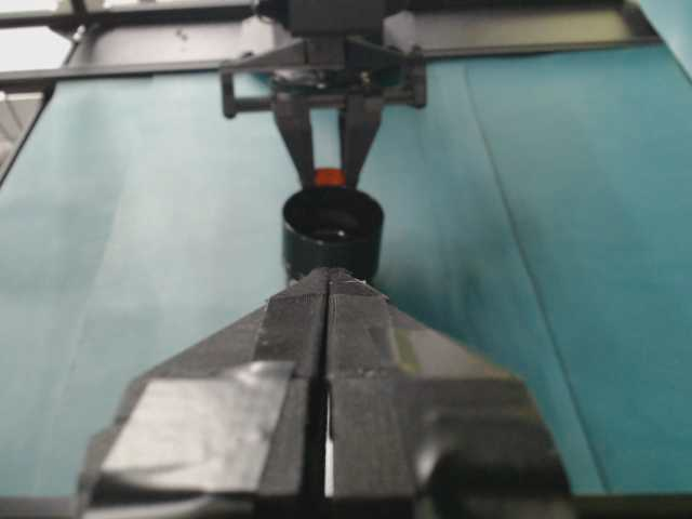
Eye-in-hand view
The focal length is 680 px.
Range to the spot at pixel [45, 16]? Tell me briefly.
Looks like 901 mm.

Estimate the distance between the camera and the spot at pixel [198, 50]. Tell me briefly.
Around 810 mm.

Which is at a greater distance from the camera, the spot at pixel [452, 123] or the spot at pixel [189, 304]? Tell me briefly.
The more distant is the spot at pixel [452, 123].

